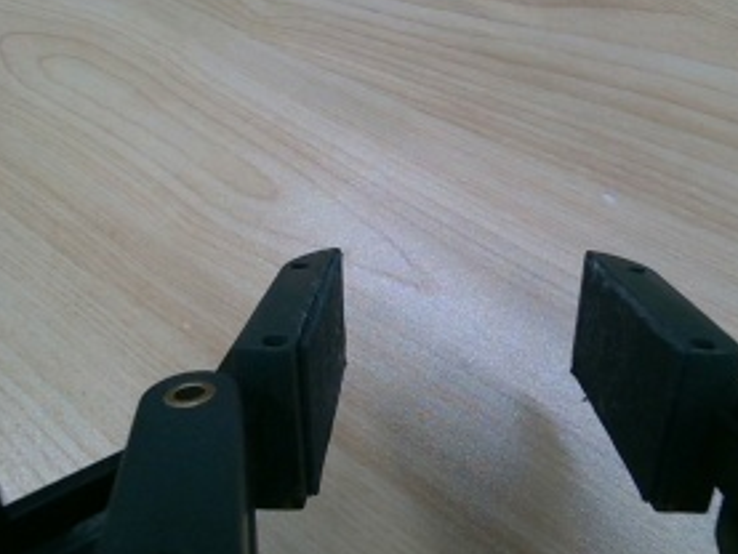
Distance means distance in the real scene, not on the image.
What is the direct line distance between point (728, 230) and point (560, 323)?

approx 5.3 cm

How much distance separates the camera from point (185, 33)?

Point (185, 33) sits about 19.8 cm away.

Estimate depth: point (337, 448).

Somewhere near 11.8 cm.

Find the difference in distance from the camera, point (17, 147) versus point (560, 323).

The gap is 4.6 cm.

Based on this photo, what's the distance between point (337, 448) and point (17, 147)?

Roughly 13.1 cm.

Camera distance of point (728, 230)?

13.8 cm, roughly.

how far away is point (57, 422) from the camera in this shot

About 12.7 cm.

